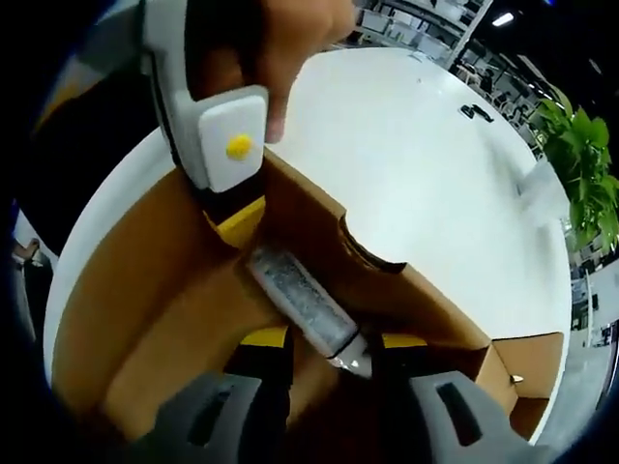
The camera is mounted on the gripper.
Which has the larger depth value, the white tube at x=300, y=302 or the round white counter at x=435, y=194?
The round white counter
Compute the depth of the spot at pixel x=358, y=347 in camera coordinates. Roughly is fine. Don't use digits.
Twelve centimetres
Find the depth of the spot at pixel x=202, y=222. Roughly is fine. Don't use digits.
Eleven centimetres
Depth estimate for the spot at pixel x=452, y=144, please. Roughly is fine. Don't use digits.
Thirty centimetres
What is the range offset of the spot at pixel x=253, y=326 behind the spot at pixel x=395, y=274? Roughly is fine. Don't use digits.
Six centimetres
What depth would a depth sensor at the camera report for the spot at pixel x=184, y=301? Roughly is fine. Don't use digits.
Twelve centimetres
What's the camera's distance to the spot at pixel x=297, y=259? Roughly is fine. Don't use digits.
Twelve centimetres
